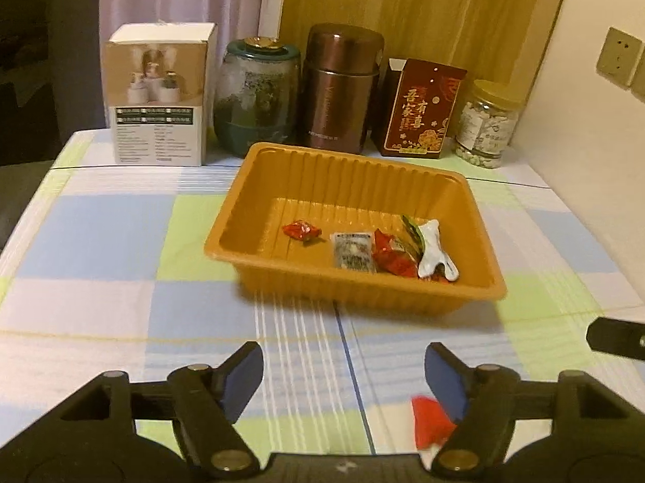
between the orange tray seen at (282, 185) and the wall socket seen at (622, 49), the smaller one irl is the wall socket.
Looking at the image, the orange tray seen at (282, 185) is positioned relative to the wall socket in this vertical direction: down.
If the robot picked up the wall socket, it would carry it to the box seen at (158, 66) by moving it to the left in the frame.
Horizontal move in the image needed to bring the orange tray seen at (282, 185) to the box seen at (158, 66): left.
Considering only the image's vertical axis, the way the box seen at (158, 66) lies from the orange tray seen at (282, 185) is up.
